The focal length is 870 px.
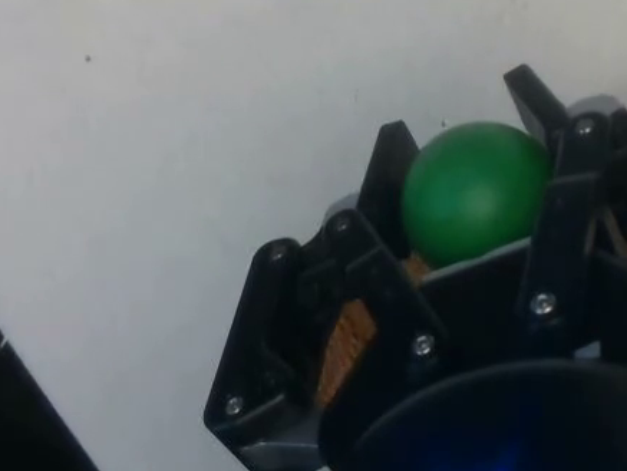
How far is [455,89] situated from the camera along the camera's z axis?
430 millimetres

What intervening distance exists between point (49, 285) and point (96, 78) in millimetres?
149

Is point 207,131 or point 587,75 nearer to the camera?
point 587,75

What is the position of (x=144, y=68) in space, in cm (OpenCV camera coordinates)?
(-9.1, -9.0, 47.8)

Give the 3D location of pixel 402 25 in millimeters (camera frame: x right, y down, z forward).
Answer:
(43, -102, 424)

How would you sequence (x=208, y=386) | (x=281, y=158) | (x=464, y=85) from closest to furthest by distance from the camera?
1. (x=464, y=85)
2. (x=281, y=158)
3. (x=208, y=386)

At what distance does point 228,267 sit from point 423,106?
0.517ft

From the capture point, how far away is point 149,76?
0.479m

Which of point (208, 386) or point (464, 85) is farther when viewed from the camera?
point (208, 386)

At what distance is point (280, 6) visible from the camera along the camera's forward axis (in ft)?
1.440

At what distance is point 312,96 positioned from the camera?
1.494 ft

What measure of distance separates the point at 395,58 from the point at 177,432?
0.990 feet

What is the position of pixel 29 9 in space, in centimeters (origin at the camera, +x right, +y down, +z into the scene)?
(-15.2, -12.1, 48.3)

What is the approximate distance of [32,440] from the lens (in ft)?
4.374

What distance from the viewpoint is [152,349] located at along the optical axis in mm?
566

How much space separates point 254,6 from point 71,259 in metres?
0.208

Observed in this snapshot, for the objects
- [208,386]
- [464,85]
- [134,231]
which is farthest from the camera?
[208,386]

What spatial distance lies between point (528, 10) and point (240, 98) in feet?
0.513

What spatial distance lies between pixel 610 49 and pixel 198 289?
27.3 centimetres

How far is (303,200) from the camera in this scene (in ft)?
1.588

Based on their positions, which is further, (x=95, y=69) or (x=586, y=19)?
(x=95, y=69)

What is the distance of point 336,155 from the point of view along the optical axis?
46.6cm

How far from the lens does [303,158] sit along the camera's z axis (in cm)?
47.3
